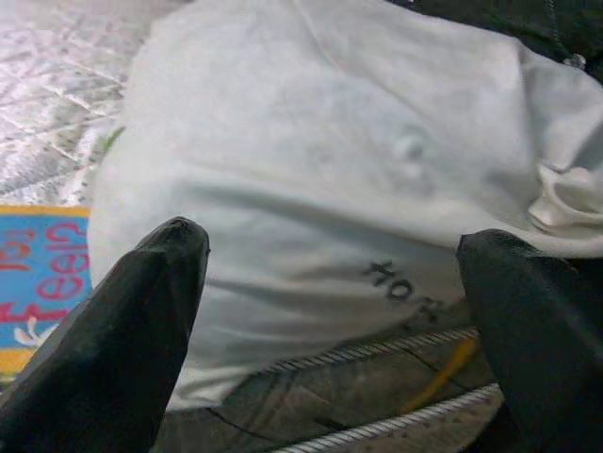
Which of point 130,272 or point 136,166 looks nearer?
point 130,272

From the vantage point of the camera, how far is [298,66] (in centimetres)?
22.6

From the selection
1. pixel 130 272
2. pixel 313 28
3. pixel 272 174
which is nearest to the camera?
pixel 130 272

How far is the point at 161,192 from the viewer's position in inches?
7.92

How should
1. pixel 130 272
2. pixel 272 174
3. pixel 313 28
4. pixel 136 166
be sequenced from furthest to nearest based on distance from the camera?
pixel 313 28 > pixel 136 166 > pixel 272 174 > pixel 130 272

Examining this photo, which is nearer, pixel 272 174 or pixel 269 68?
pixel 272 174

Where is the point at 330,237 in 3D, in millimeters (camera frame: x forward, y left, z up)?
(190, -15, -7)

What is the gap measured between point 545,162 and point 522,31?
172 millimetres

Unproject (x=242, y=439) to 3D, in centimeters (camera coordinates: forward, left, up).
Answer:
(24.3, 3.7, -13.7)

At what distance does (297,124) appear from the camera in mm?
203

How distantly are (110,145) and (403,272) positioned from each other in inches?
8.18

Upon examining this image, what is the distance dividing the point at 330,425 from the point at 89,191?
1.024 feet

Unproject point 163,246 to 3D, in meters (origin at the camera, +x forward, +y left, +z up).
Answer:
(0.079, 0.028, -0.005)

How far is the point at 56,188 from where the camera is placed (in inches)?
15.02

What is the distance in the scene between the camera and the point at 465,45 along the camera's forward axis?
0.245 metres

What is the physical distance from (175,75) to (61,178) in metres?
0.210

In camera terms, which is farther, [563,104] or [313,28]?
[313,28]

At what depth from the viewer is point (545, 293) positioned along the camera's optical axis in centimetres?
6.8

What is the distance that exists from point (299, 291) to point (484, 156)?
0.382ft

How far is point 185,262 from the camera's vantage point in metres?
0.081

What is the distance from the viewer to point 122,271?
0.227 feet

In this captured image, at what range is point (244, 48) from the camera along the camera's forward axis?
25.7cm

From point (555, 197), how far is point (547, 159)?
2.1cm
